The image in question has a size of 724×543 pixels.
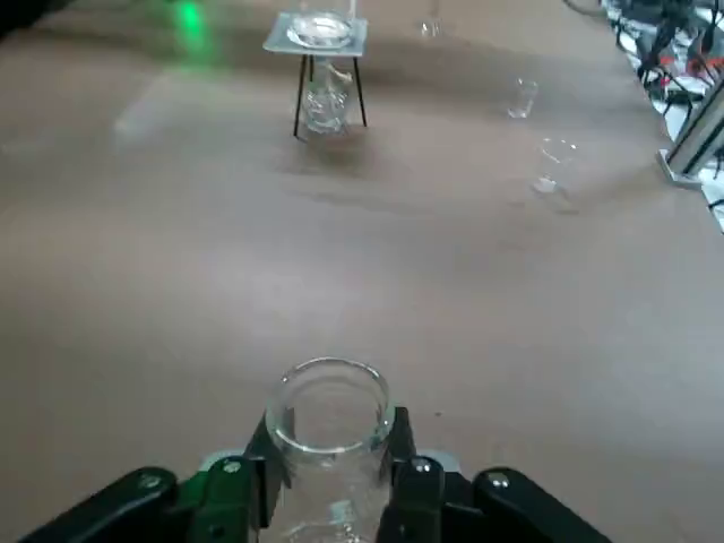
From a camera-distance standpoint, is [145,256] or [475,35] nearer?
[145,256]

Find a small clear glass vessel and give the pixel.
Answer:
[326, 102]

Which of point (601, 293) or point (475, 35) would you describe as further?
point (475, 35)

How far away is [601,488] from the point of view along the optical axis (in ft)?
1.149

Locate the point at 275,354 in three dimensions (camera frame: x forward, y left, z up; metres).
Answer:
(0.414, 0.083, -0.077)

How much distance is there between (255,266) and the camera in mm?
484

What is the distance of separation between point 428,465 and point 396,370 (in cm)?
30.7

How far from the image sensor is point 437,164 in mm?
627

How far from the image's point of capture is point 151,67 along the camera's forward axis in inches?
30.41

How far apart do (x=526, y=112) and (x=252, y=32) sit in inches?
22.45

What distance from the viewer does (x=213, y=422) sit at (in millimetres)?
369

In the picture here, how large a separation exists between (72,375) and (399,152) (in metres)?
0.483

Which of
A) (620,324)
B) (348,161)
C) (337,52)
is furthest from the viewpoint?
(348,161)

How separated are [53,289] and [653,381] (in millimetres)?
605

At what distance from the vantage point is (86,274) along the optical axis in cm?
46.4

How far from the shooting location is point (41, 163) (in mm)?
579

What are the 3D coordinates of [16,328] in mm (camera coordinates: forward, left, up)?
(416, 333, -53)

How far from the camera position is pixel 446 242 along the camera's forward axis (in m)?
0.524
